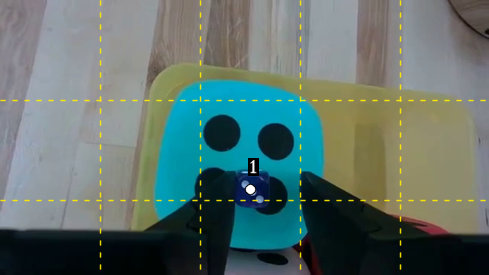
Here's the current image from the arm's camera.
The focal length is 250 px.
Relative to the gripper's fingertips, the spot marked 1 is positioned 8 millimeters to the left, 0 millimeters down and 6 millimeters back.
